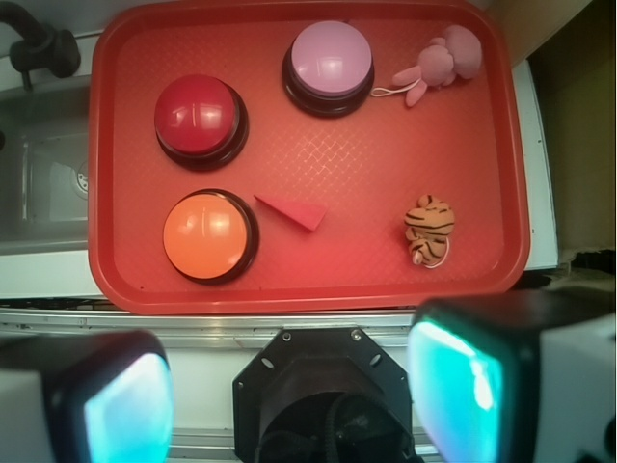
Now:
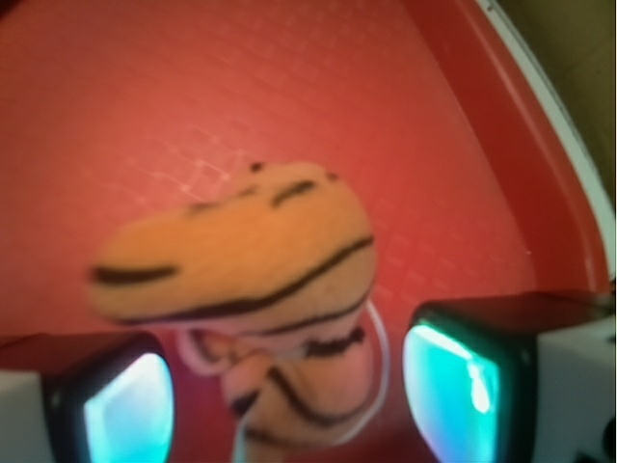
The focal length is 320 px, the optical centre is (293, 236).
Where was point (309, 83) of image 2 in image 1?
[449, 166]
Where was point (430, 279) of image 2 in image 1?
[467, 241]
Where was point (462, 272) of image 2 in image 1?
[479, 242]
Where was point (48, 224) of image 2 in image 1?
[366, 194]
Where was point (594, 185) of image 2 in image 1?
[553, 230]
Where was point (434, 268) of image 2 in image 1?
[470, 238]
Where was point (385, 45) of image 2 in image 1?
[482, 155]
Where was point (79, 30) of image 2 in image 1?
[379, 130]
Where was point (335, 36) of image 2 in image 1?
[464, 148]
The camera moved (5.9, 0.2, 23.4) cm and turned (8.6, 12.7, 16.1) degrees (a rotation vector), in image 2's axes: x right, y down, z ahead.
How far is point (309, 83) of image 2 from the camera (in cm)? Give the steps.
Match in image 1: (449, 166)
Lens distortion: small
With the camera's turn undone = (449, 166) rotated by (-8.6, -12.7, -16.1) degrees = (350, 191)
Shift in y = 191 − 83 = 108 px
Pixels from centre = 191 − 236 = -45 px
Depth = (focal length × move down − pixels from centre × move ahead) ÷ shift = (320 × 0.2 − (-45) × 23.4) ÷ 108 = (64 − (-1053)) ÷ 108 = 1117 ÷ 108 = 10.3 cm
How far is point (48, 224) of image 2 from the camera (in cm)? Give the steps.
Match in image 1: (366, 194)
Lens distortion: too large to triangulate
Depth ≈ 7.9 cm
